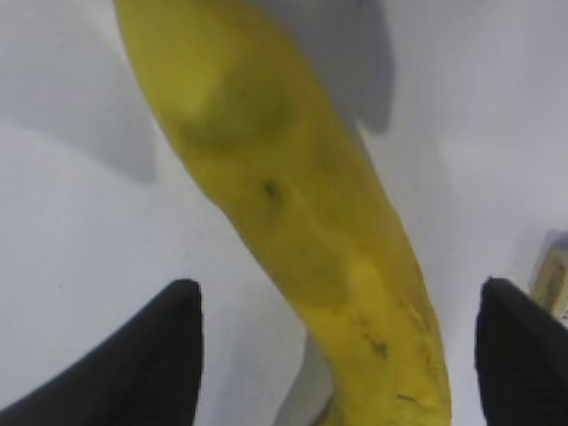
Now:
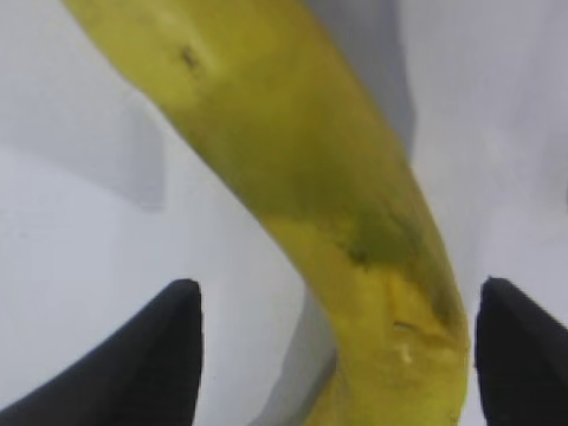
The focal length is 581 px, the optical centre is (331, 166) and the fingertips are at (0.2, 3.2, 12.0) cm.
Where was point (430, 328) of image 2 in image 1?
[426, 401]
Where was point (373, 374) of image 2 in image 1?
out of view
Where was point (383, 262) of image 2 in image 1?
[399, 350]
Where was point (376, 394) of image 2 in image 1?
out of view
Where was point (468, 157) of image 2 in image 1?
[455, 249]
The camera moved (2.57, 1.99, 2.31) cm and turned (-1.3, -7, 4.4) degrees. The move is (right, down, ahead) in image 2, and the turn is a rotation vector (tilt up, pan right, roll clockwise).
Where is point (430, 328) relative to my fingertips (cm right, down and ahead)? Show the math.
In image 1: (426, 401)
Lens distortion: small
Corrected for the turn = (426, 401) rotated by (1.3, 7, -4.4) degrees = (517, 382)
Disparity in x = 517 − 430 = 87 px
Pixels from centre = 517 − 331 = 186 px
Depth = (focal length × move right − pixels from centre × move ahead) / disparity = (581 × 2.57 − 186 × 2.31) / 87 = (1493.17 − 429.66) / 87 = 1063.51 / 87 = 12.2 cm
Right of the camera = (x − centre x) × depth / focal length = (430 − 331) × 12.2 / 581 = 2.1 cm
Down from the camera = (y − centre y) × depth / focal length = (328 − 166) × 12.2 / 581 = 3.4 cm
From the fingertips = (right, down, depth) − fingertips = (2.1, 3.4, 12.2) − (0.2, 3.2, 12.0) = (1.9, 0.2, 0.2) cm
If I closed now, would that point be between the fingertips? yes
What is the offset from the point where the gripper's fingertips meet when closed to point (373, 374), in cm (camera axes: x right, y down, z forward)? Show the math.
In image 1: out of view, so can't triangulate
Depth ≈ 12.8 cm
Right of the camera = (x − centre x) × depth / focal length = (373 − 331) × 12.8 / 581 = 0.9 cm
Down from the camera = (y − centre y) × depth / focal length = (374 − 166) × 12.8 / 581 = 4.6 cm
From the fingertips = (right, down, depth) − fingertips = (0.9, 4.6, 12.8) − (0.2, 3.2, 12.0) = (0.7, 1.4, 0.8) cm
If I closed now, would that point be between the fingertips? maybe
